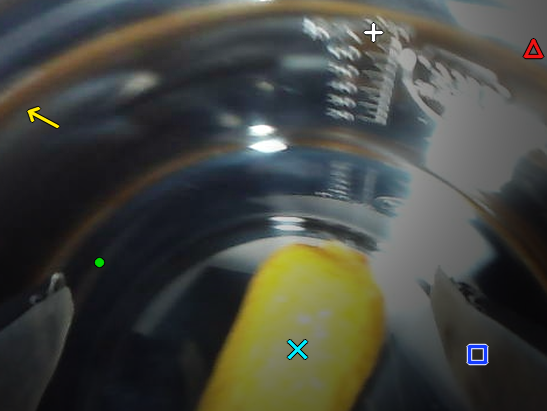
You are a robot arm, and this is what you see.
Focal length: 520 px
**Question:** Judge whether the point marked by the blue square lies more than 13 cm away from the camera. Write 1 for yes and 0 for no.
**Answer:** 0

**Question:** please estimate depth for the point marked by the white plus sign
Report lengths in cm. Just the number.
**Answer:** 14.6

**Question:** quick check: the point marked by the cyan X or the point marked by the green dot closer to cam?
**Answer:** point marked by the cyan X

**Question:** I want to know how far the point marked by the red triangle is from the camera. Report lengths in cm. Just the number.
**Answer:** 13.2

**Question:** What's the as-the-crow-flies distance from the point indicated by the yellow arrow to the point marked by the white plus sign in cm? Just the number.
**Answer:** 9.9

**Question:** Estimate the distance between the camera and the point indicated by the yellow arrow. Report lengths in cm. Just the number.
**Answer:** 14.7

